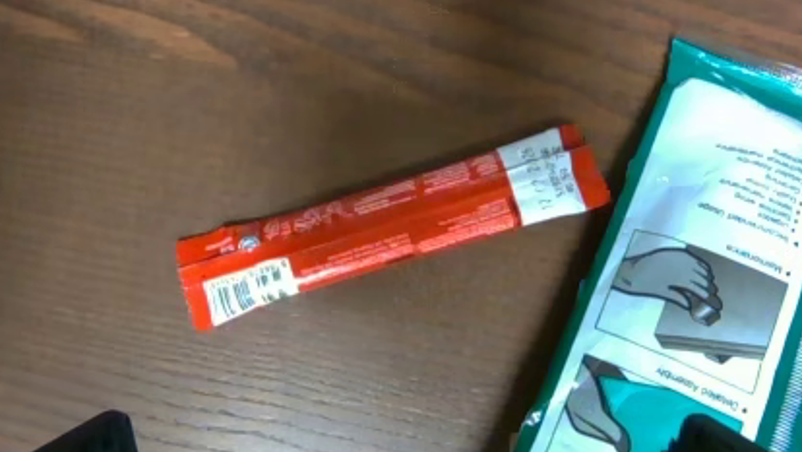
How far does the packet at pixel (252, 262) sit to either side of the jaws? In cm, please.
left: 5.1cm
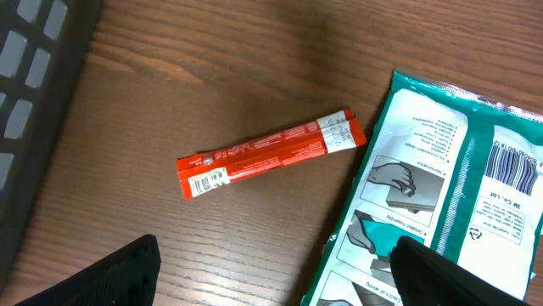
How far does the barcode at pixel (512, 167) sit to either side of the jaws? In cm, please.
right: 17.8cm
